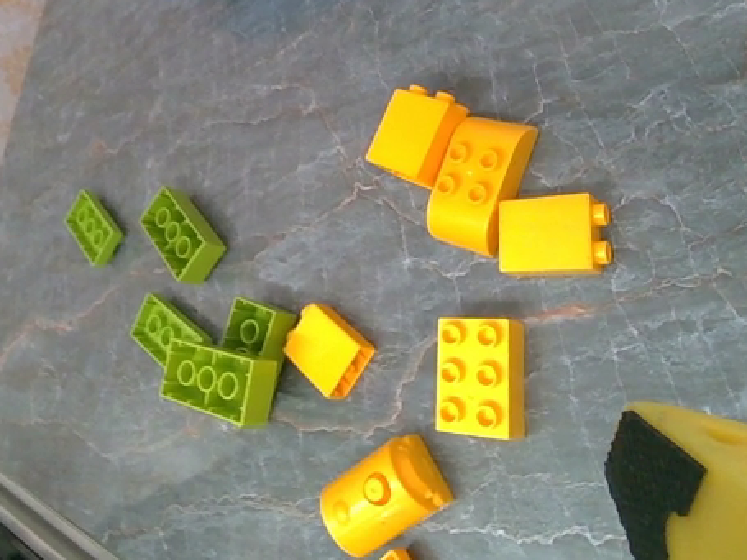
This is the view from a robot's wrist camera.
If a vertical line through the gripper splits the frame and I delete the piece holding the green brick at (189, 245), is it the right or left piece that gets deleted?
left
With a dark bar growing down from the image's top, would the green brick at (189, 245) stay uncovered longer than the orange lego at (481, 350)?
no
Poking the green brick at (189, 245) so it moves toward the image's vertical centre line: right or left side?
left
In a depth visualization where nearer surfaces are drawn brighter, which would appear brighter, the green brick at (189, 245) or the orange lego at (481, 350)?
the orange lego
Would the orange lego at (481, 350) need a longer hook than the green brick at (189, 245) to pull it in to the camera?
no
